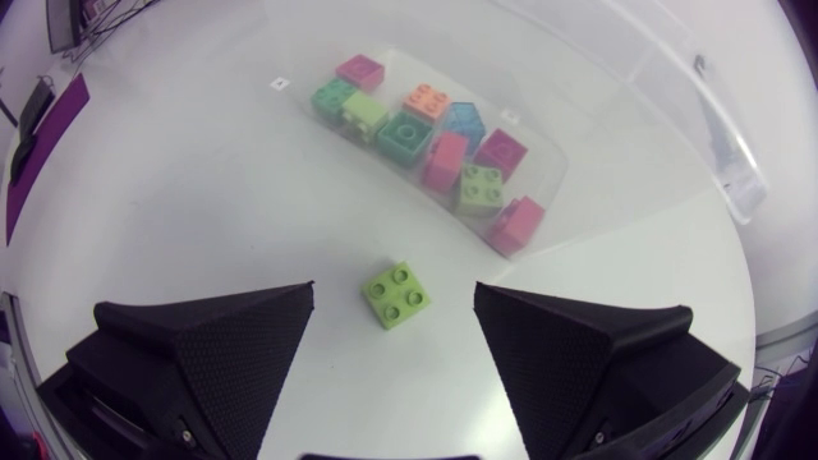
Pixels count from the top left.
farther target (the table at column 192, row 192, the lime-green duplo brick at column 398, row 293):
The table
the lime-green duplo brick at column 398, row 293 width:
1.2 inches
